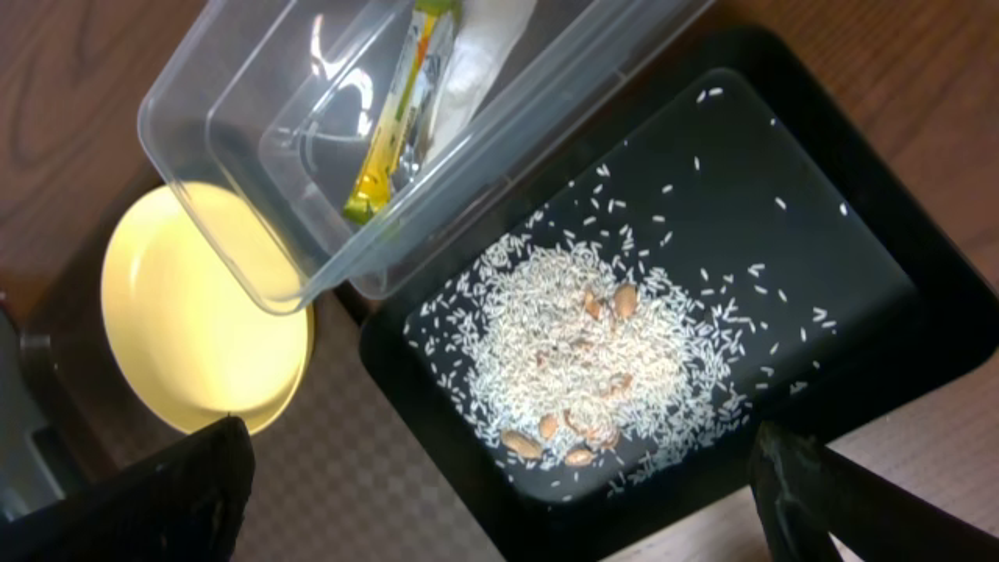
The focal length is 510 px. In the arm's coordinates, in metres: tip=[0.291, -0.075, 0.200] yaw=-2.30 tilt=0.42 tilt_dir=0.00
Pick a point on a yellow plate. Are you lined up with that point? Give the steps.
Yellow plate: pixel (209, 356)
Going straight down, the gripper lands at: (598, 299)
Offset right in the image ~ -0.288 m
Offset up in the image ~ -0.059 m
Image right, in the arm's axes = (cos(yaw), sin(yaw)) = (cos(-2.30), sin(-2.30)) = (-0.666, -0.746)
Image up, in the arm's axes = (-sin(yaw), cos(yaw)) = (0.746, -0.666)
Move = offset right * image right + offset up * image up = -0.288 * (-0.666, -0.746) + (-0.059) * (0.746, -0.666) = (0.148, 0.254) m
Goal = tip + move = (0.291, -0.075) + (0.148, 0.254) = (0.439, 0.179) m
Distance to move = sqrt(0.148**2 + 0.254**2) = 0.294 m
Lined up (within 0.02 m)? 0.294 >= 0.02, so no
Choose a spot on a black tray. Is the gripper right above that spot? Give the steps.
Black tray: pixel (907, 295)
Going straight down, the gripper lands at: (598, 299)
Offset right in the image ~ 0.150 m
Offset up in the image ~ 0.009 m
Image right, in the arm's axes = (cos(yaw), sin(yaw)) = (cos(-2.30), sin(-2.30)) = (-0.666, -0.746)
Image up, in the arm's axes = (-sin(yaw), cos(yaw)) = (0.746, -0.666)
Move = offset right * image right + offset up * image up = 0.150 * (-0.666, -0.746) + 0.009 * (0.746, -0.666) = (-0.093, -0.118) m
Goal = tip + move = (0.291, -0.075) + (-0.093, -0.118) = (0.198, -0.193) m
Distance to move = sqrt((-0.093)**2 + (-0.118)**2) = 0.150 m
Lined up (within 0.02 m)? 0.150 >= 0.02, so no
